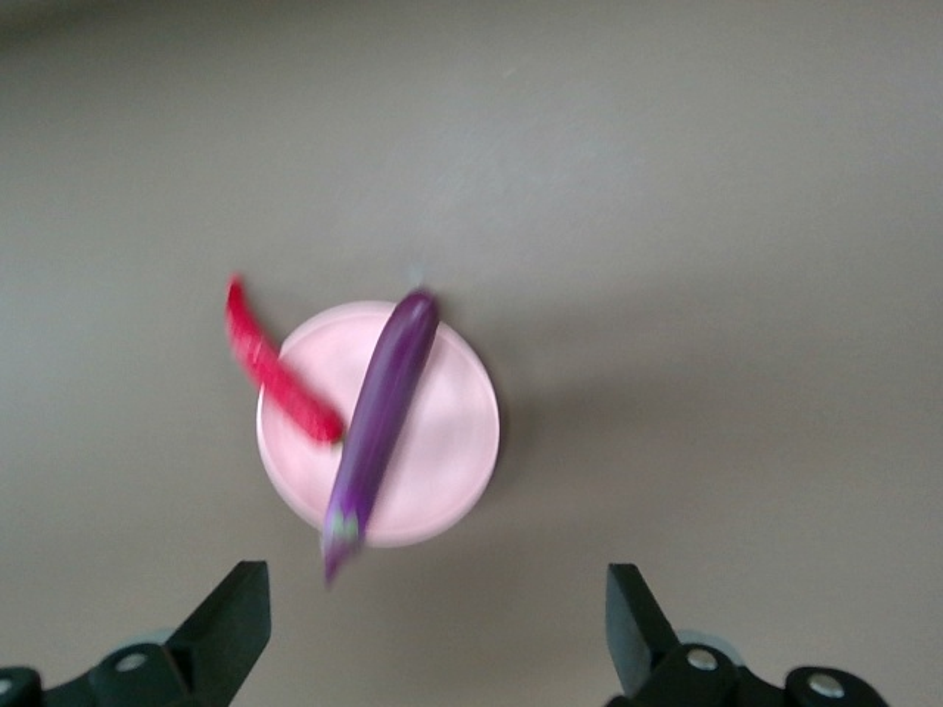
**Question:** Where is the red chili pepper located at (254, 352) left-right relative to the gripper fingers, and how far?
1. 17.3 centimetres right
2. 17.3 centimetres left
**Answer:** 2

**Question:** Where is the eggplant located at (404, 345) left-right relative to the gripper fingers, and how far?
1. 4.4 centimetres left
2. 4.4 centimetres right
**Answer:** 1

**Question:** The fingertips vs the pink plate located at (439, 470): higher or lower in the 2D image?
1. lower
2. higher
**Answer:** 1

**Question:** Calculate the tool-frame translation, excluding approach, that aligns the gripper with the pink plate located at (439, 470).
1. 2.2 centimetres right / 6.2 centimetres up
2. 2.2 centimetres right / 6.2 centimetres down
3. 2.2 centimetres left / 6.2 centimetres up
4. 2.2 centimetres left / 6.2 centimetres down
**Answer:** 4

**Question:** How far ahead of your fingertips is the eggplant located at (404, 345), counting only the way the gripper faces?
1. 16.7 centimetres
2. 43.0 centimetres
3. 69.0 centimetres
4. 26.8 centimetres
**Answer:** 4

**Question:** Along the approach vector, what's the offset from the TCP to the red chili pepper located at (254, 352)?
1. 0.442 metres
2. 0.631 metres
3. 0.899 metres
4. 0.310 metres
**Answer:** 4

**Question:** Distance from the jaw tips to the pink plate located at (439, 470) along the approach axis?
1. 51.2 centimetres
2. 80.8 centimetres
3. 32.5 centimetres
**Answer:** 3

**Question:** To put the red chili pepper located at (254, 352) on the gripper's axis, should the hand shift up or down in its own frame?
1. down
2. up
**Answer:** 2

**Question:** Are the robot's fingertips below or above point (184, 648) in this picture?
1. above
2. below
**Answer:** 1

